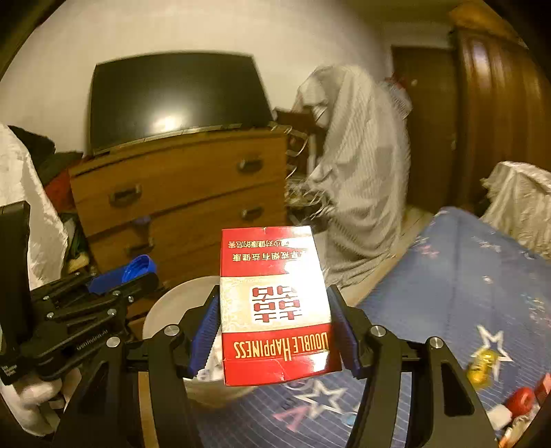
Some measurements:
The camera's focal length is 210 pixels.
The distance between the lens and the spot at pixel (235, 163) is 65 cm.
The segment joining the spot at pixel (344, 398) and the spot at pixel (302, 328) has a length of 23 cm.
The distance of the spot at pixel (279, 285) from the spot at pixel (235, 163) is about 62 cm.
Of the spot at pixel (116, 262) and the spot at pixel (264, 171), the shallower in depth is the spot at pixel (116, 262).
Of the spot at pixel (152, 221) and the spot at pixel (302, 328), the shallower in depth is the spot at pixel (302, 328).
